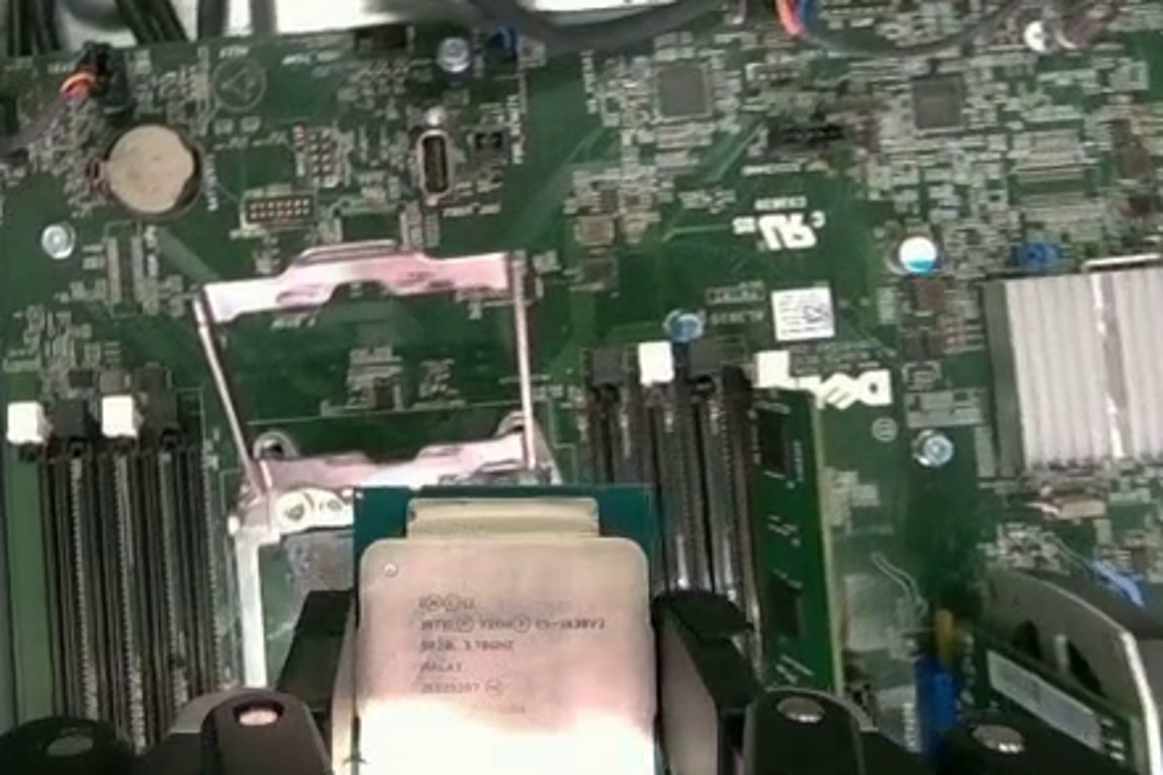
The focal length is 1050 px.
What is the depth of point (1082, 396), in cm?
22.4
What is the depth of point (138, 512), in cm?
23.4
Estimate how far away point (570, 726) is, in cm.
15.0
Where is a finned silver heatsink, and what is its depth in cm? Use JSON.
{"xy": [1103, 354], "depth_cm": 22.5}
